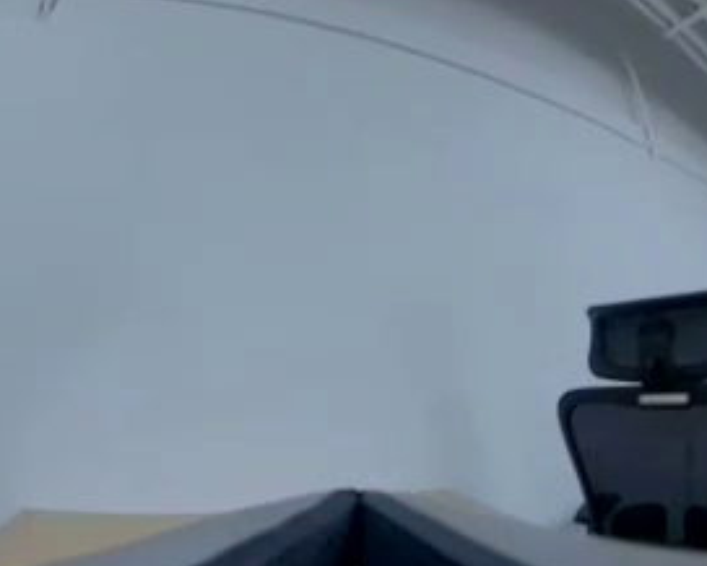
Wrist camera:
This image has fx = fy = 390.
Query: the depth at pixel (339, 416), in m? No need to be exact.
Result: It's roughly 0.89 m from the lens.
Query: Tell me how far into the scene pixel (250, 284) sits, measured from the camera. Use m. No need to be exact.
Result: 0.89 m from the camera.
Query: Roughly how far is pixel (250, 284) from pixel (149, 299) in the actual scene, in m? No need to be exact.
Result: Estimated: 0.23 m.
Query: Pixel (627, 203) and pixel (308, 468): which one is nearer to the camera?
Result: Going with pixel (308, 468).
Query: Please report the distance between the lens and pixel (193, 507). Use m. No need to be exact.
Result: 0.71 m from the camera.
